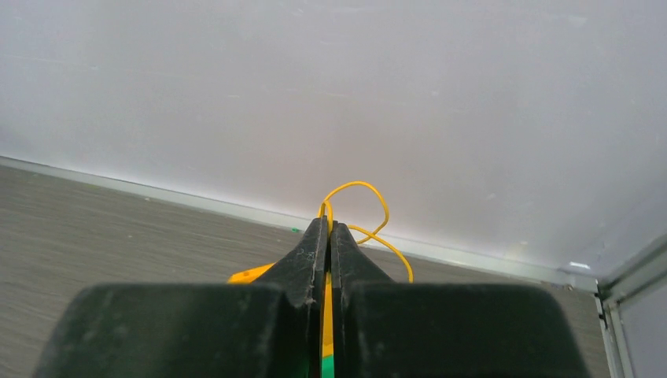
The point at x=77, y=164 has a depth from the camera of 64cm.
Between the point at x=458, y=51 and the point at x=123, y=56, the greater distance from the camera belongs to the point at x=123, y=56.
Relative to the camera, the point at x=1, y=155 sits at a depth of 69cm.
